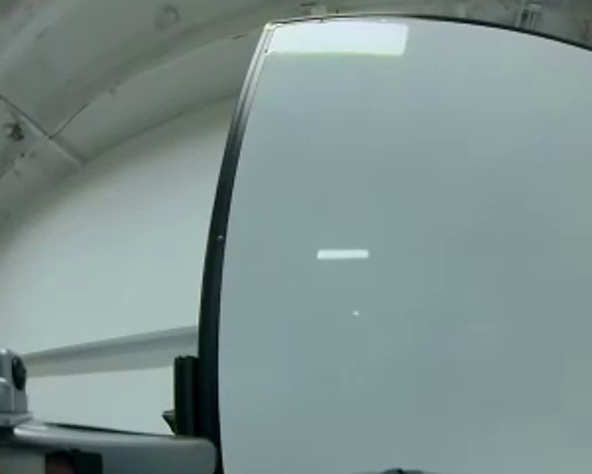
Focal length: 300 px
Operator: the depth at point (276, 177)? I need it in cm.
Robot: Point (276, 177) lies at roughly 34.0 cm from the camera.
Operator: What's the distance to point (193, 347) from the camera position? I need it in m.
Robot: From where the picture was taken, point (193, 347) is about 1.358 m away.
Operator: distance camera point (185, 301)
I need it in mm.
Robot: The distance between the lens and point (185, 301) is 1428 mm.
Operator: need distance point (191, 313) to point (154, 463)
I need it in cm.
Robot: The 3D distance between point (191, 313) and point (154, 463) comes to 135.8 cm.
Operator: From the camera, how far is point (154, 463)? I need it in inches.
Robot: The range from the camera to point (154, 463) is 4.4 in.
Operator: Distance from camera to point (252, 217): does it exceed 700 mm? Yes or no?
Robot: no
